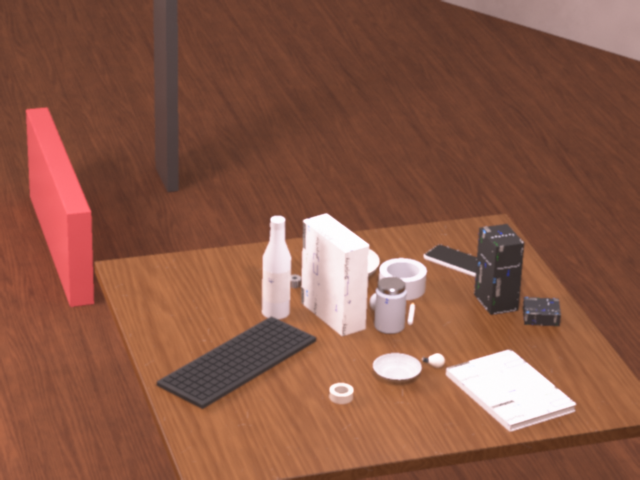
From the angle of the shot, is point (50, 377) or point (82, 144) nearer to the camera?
point (50, 377)

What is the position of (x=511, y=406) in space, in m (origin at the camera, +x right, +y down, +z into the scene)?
(0.389, 0.338, 4.050)

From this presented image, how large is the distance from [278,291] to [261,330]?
0.098 meters

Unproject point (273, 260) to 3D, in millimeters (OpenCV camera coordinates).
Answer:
(-100, 44, 4294)

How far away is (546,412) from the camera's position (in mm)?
4035

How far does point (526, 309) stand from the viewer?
14.331ft

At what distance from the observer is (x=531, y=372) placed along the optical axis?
4166 mm

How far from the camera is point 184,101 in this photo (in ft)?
22.838

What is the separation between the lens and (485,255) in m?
4.381

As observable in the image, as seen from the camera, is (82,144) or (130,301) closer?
(130,301)

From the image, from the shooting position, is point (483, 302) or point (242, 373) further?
point (483, 302)

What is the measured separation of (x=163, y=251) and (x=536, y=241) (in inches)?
45.11

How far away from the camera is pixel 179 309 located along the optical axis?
14.384 ft

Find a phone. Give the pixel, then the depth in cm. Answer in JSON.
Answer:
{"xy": [452, 259], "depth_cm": 460.2}

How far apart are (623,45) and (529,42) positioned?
1.164ft

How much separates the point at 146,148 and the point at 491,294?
247.8 cm

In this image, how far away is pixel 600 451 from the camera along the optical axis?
5.145 meters

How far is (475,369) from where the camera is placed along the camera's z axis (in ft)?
13.682
